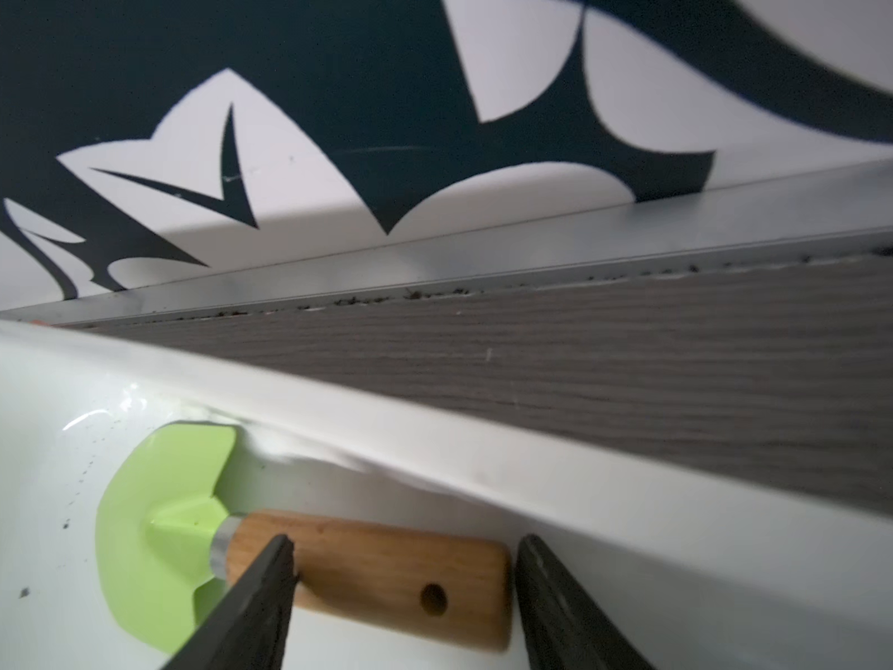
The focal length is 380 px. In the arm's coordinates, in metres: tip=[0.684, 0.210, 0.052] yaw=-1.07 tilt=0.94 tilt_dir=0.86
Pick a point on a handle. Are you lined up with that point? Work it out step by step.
Handle: at (376, 575)
Spot straight below the gripper: (413, 551)
Error right in the picture ≈ -0.001 m
Error up in the picture ≈ -0.003 m
Picture right, in the arm's axes = (cos(yaw), sin(yaw)) = (cos(-1.07), sin(-1.07)) = (0.480, -0.877)
Picture up, in the arm's axes = (-sin(yaw), cos(yaw)) = (0.877, 0.480)
Move = error right × picture right + error up × picture up = -0.001 × (0.480, -0.877) + (-0.003) × (0.877, 0.480) = (-0.003, -0.001) m
Goal = tip + move = (0.684, 0.210) + (-0.003, -0.001) = (0.681, 0.209) m
Length of the move = √((-0.003)² + (-0.001)²) = 0.003 m
Lined up (within 0.02 m)? 0.003 < 0.02, so yes
